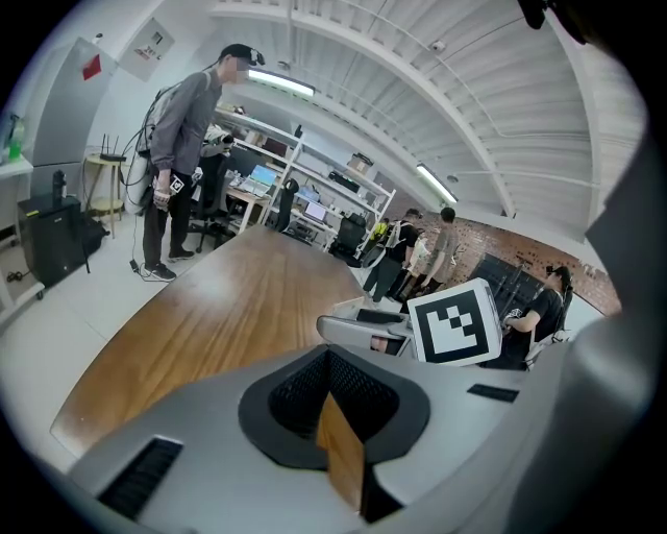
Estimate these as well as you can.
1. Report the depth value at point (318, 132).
~291.9 centimeters.
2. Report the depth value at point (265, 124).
~199.3 centimeters.
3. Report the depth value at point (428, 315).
~11.8 centimeters.
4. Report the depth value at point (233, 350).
~20.7 centimeters.
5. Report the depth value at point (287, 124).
~288.5 centimeters.
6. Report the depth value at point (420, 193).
~347.8 centimeters.
